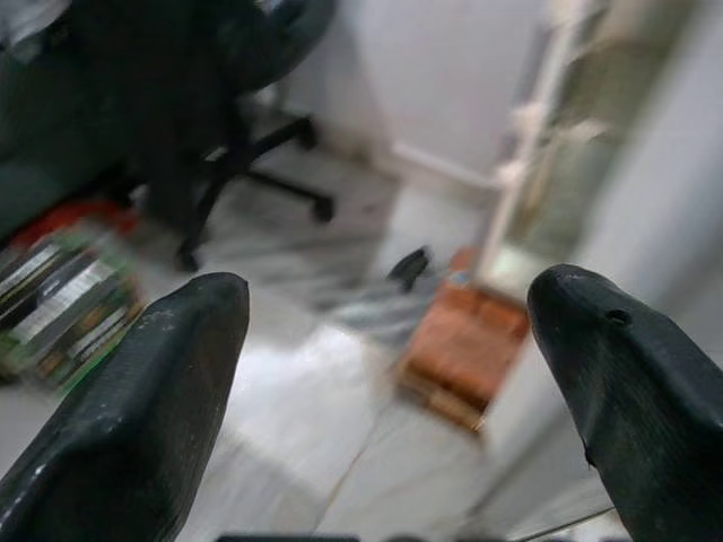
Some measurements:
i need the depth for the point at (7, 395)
roughly 86.9 cm

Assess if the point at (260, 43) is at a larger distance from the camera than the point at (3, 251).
no

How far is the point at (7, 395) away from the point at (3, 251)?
roughly 32.8 cm

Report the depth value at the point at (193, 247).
roughly 103.0 cm

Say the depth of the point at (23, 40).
roughly 67.2 cm

